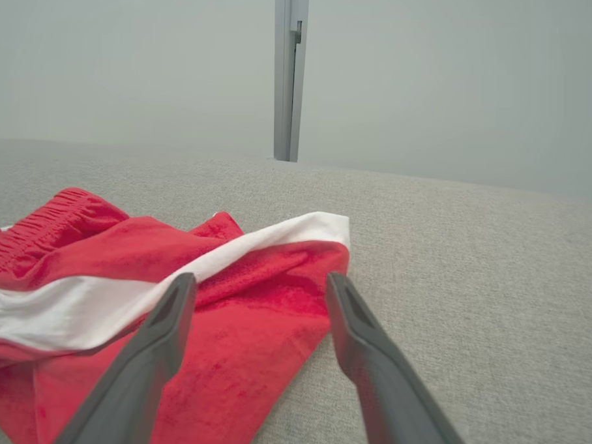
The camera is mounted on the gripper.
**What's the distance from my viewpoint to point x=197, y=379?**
14.7 cm

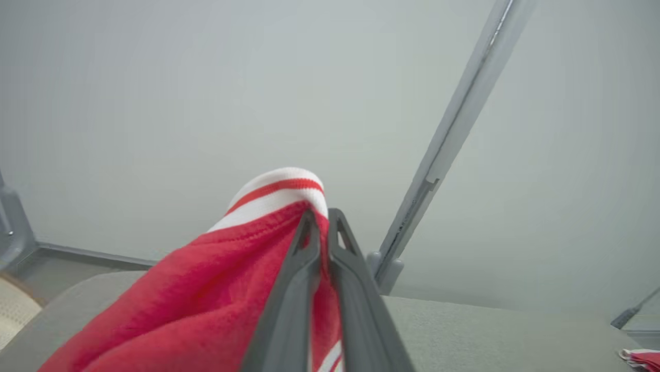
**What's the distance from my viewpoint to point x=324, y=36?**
45.6 cm

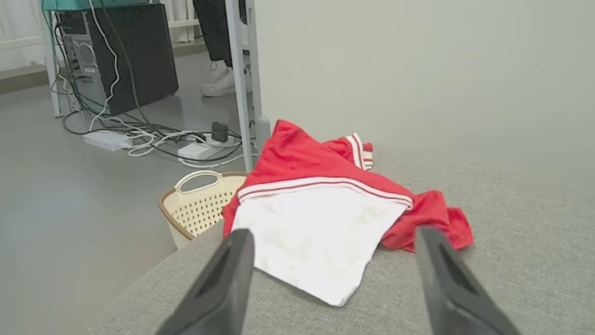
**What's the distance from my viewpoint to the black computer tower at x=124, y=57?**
183.4 cm

